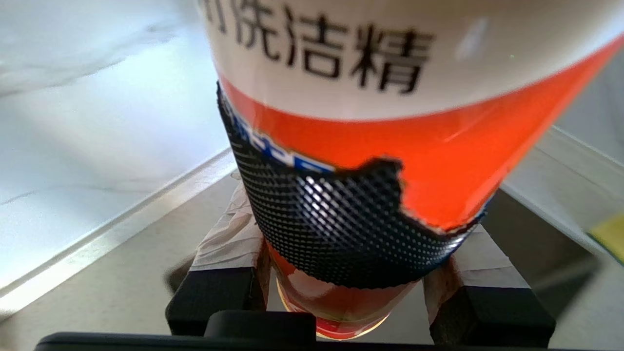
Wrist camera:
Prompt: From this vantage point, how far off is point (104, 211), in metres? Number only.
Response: 0.44

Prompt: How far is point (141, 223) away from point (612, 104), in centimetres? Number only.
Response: 75

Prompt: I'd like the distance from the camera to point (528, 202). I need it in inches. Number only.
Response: 20

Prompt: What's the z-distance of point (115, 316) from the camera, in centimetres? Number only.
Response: 45

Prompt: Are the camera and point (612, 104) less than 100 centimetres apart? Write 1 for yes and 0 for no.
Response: 1

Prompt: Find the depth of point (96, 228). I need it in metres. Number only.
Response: 0.45

